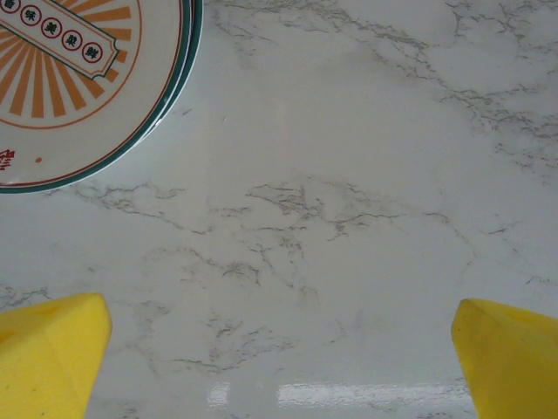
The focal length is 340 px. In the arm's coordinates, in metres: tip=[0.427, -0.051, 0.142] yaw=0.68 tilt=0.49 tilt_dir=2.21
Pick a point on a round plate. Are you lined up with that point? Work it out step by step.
Round plate: at (91, 70)
Spot straight below the gripper: (278, 247)
Error right in the image: about -0.113 m
Error up in the image: about 0.108 m
Image right, in the arm's axes = (cos(yaw), sin(yaw)) = (cos(0.68), sin(0.68)) = (0.778, 0.629)
Image up, in the arm's axes = (-sin(yaw), cos(yaw)) = (-0.629, 0.778)
Move = error right * image right + error up * image up = -0.113 * (0.778, 0.629) + 0.108 * (-0.629, 0.778) = (-0.156, 0.013) m
Goal = tip + move = (0.427, -0.051) + (-0.156, 0.013) = (0.271, -0.038) m
Length of the move = sqrt((-0.156)^2 + 0.013^2) = 0.157 m
Lined up (within 0.02 m)? 0.157 >= 0.02, so no
